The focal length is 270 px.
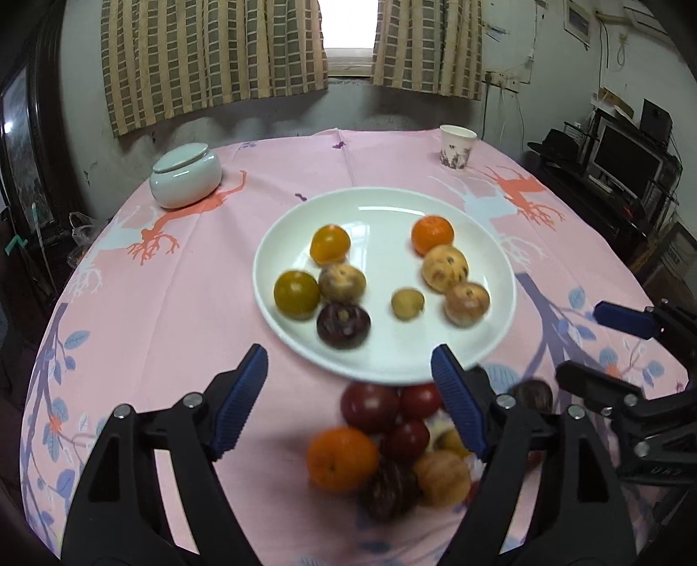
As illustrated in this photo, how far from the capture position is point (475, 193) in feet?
1.321

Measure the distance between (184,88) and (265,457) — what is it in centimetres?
115.8

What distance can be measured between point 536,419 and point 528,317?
0.214 metres

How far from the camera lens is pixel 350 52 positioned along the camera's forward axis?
77.6 cm

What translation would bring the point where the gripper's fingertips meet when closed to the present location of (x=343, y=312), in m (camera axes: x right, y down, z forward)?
(-0.003, -0.007, 0.077)

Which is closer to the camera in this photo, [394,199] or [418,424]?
[418,424]

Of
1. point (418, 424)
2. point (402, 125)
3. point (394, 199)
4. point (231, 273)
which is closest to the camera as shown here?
point (418, 424)

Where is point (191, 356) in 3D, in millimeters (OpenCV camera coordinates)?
(-139, 71, 202)

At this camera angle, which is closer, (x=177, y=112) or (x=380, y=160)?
(x=380, y=160)

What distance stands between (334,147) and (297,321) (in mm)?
430

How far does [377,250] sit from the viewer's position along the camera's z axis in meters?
0.294

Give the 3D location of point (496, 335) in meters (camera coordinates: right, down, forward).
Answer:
(0.118, 0.047, 0.186)

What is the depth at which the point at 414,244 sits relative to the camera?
28.0 centimetres

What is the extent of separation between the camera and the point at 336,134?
0.575 metres

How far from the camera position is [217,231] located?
1.063 feet

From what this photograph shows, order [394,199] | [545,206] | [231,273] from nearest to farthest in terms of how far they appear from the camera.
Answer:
[231,273] → [394,199] → [545,206]

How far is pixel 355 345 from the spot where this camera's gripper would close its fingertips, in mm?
71

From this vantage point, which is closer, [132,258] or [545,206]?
[132,258]

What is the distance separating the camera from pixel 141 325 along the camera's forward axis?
0.709 feet

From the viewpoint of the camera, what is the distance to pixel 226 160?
0.497 m

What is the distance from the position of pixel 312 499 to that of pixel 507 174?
1.994 ft

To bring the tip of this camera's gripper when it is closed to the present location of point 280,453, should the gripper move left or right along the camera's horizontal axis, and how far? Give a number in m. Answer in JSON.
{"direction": "left", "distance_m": 0.047}

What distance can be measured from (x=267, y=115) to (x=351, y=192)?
2.749ft

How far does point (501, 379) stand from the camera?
0.624 feet

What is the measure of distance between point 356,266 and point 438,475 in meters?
0.209

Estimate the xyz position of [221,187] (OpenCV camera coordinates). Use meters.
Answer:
(-0.227, -0.160, 0.423)

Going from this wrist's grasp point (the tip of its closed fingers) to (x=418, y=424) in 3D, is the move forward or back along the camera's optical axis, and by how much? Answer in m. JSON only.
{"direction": "forward", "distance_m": 0.021}
